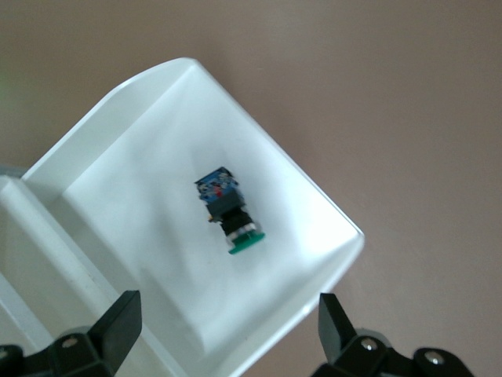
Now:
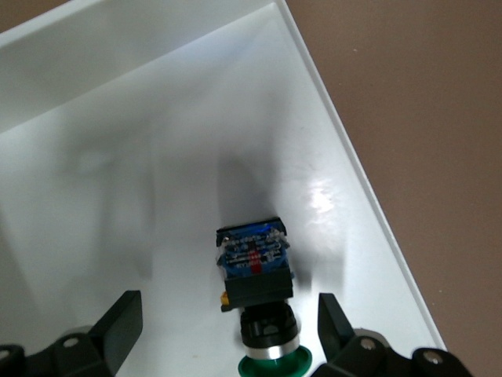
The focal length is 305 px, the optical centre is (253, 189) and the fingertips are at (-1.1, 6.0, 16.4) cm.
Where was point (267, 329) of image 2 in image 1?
[233, 222]
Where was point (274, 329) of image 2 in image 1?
[236, 220]
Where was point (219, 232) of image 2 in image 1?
[196, 183]
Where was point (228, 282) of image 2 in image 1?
[207, 205]
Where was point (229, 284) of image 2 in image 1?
[208, 206]
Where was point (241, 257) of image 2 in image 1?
[210, 191]
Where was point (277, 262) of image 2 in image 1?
[228, 187]
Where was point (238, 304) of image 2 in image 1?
[216, 215]
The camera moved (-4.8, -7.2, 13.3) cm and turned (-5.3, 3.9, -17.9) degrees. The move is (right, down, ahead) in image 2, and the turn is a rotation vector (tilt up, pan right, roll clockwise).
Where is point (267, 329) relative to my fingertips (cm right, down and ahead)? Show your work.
Match in image 1: (233, 222)
Lens distortion: small
With the camera's turn undone = (233, 222) rotated by (5.3, -3.9, 17.9) degrees = (208, 183)
Parallax in y = 183 - 329 = -146 px
Pixels from centre = 183 - 189 = -6 px
Depth = (focal length × move down - pixels from centre × move ahead) / parallax = (305 × (-7.2) - (-6) × 13.3) / (-146) = (-2196 - (-79.8)) / (-146) = -2116.2 / (-146) = 14.5 cm
Right of the camera = (x - centre x) × depth / focal length = (267 - 253) × 14.5 / 305 = 0.7 cm
Down from the camera = (y - centre y) × depth / focal length = (329 - 189) × 14.5 / 305 = 6.7 cm
From the fingertips = (right, down, depth) - fingertips = (0.7, 6.7, 14.5) - (-1.1, 6.0, 16.4) = (1.8, 0.7, -1.9) cm
Between the fingers? yes
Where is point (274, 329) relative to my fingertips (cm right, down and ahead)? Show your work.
Match in image 1: (236, 220)
Lens distortion: small
With the camera's turn undone = (236, 220) rotated by (5.3, -3.9, 17.9) degrees = (211, 182)
Parallax in y = 182 - 329 = -147 px
Pixels from centre = 182 - 189 = -7 px
Depth = (focal length × move down - pixels from centre × move ahead) / parallax = (305 × (-7.2) - (-7) × 13.3) / (-147) = (-2196 - (-93.1)) / (-147) = -2102.9 / (-147) = 14.3 cm
Right of the camera = (x - centre x) × depth / focal length = (274 - 253) × 14.3 / 305 = 1.0 cm
Down from the camera = (y - centre y) × depth / focal length = (329 - 189) × 14.3 / 305 = 6.6 cm
From the fingertips = (right, down, depth) - fingertips = (1.0, 6.6, 14.3) - (-1.1, 6.0, 16.4) = (2.1, 0.6, -2.1) cm
Between the fingers? maybe
